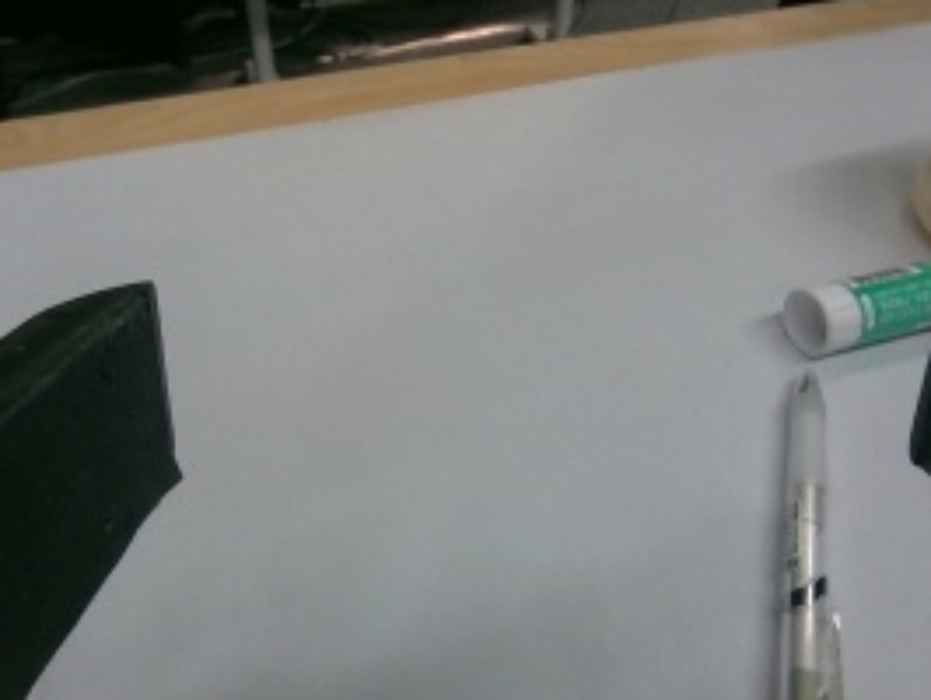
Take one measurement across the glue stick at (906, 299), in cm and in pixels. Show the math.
True size ≈ 2.3 cm
Opposite edges: (900, 269), (914, 330)
Size in the image = √((914 − 900)² + (330 − 269)²) = 63 px
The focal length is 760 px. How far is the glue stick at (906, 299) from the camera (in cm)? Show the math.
Depth = focal length × true size ÷ size in the image = 760 × 2.3 ÷ 63 = 27.7 cm
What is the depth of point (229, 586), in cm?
20.8
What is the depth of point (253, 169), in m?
0.370
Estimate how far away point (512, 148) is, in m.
0.393
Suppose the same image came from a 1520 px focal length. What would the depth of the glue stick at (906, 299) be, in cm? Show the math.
Depth = focal length × true size ÷ size in the image = 1520 × 2.3 ÷ 63 = 55.5 cm
